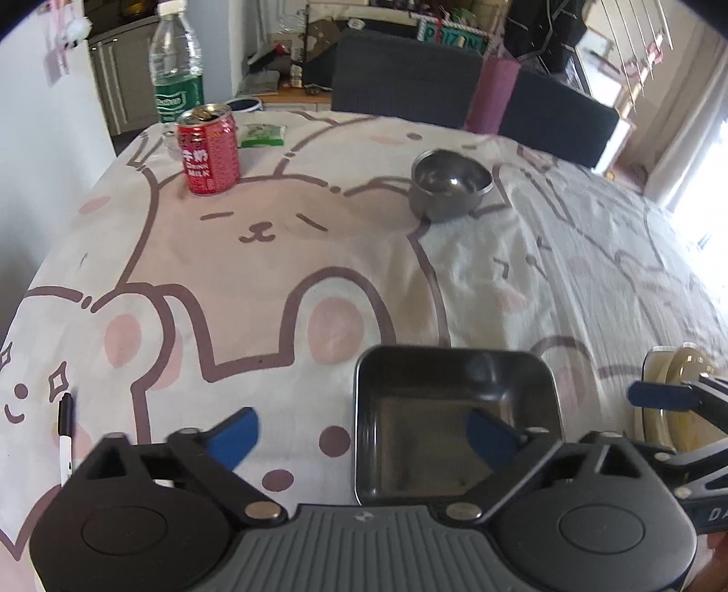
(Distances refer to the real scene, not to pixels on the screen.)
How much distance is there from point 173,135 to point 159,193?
9.2 cm

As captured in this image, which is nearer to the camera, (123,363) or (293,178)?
(123,363)

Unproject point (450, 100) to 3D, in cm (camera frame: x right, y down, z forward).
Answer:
(24.6, -64.6, 76.4)

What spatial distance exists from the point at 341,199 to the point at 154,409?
278 mm

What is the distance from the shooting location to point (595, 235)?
0.404 meters

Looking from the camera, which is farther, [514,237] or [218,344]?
[514,237]

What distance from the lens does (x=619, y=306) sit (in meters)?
0.334

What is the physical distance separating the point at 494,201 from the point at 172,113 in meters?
0.428

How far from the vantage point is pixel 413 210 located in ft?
1.136

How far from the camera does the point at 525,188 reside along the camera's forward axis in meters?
0.430

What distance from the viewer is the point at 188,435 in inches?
3.61

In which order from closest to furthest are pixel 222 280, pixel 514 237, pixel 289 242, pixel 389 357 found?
1. pixel 389 357
2. pixel 222 280
3. pixel 289 242
4. pixel 514 237

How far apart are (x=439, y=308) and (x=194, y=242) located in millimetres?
241

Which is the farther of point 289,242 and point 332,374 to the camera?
point 289,242

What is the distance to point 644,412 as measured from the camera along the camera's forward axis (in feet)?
0.703

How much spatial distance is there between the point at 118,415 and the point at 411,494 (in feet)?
0.723

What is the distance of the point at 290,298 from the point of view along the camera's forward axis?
0.276 meters

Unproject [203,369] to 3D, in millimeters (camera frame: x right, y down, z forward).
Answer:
(-119, 27, 235)

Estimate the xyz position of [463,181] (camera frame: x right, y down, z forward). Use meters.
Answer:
(0.124, -0.185, 0.374)

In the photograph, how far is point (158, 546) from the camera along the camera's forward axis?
0.044m

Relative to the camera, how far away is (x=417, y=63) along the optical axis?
0.662 metres

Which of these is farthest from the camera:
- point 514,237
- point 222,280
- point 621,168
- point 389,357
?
point 621,168

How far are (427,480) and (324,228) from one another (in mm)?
246
